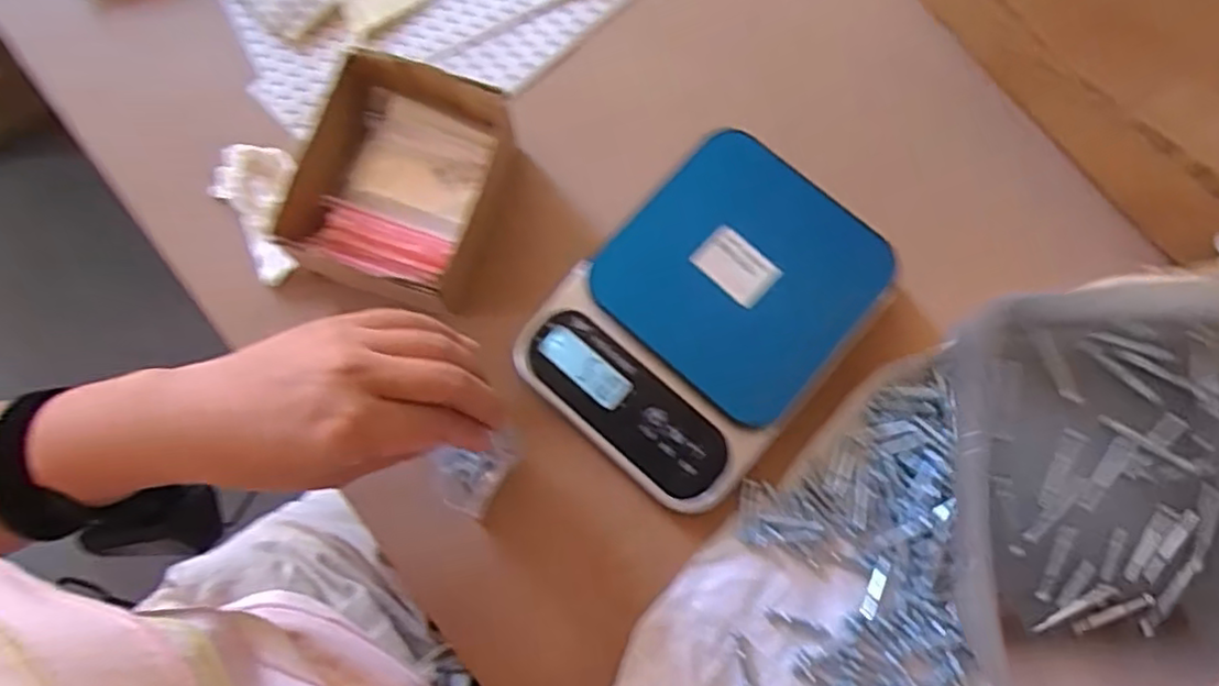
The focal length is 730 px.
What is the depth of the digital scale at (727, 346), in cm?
42.6
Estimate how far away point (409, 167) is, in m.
0.416
